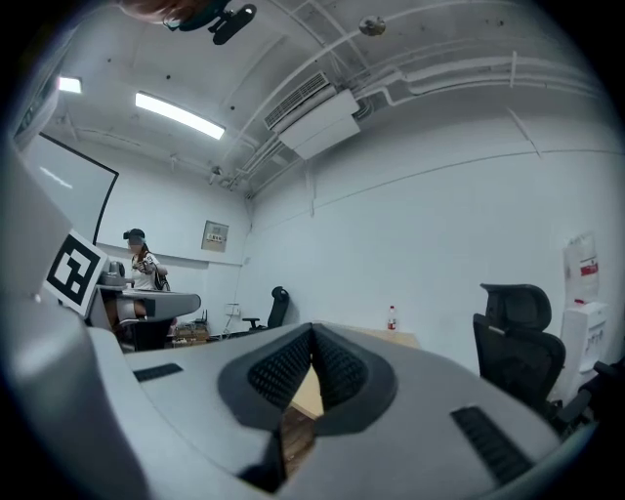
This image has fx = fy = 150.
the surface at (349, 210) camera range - 1.58 m.
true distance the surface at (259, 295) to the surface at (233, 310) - 0.71 m.
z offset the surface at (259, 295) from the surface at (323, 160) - 0.31 m.
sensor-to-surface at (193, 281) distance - 2.09 m.
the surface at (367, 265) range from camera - 1.34 m.
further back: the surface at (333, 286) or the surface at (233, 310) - The surface at (233, 310).
